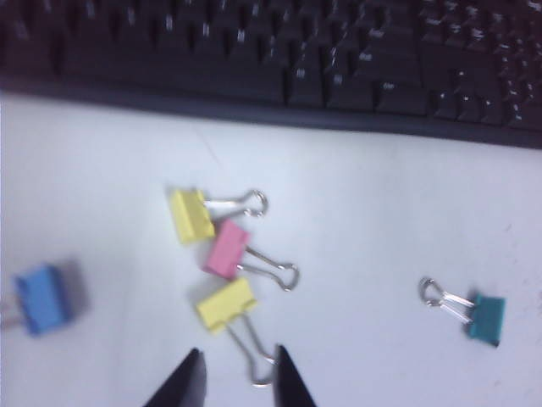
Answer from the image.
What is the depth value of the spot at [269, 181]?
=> 21.0 cm
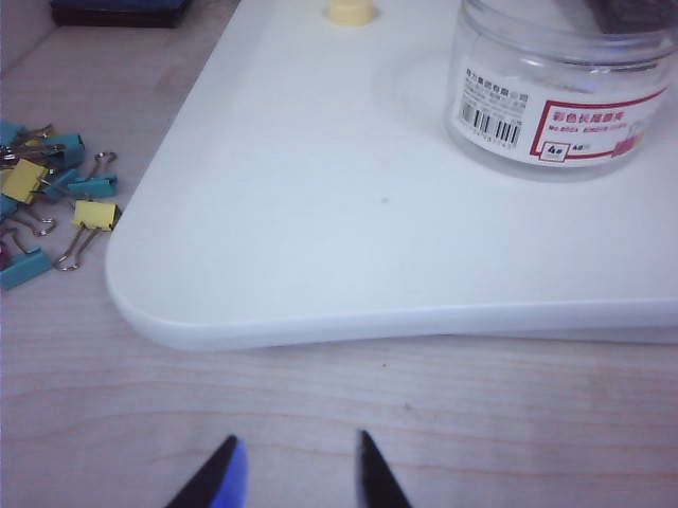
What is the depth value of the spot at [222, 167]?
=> 24.2 cm
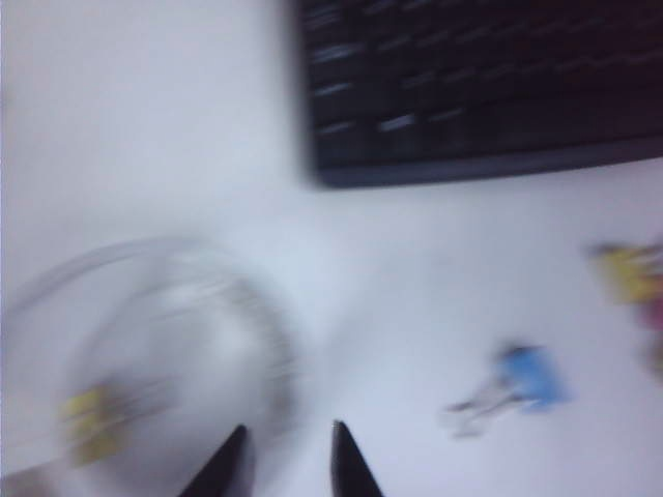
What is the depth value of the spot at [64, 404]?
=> 19.1 cm
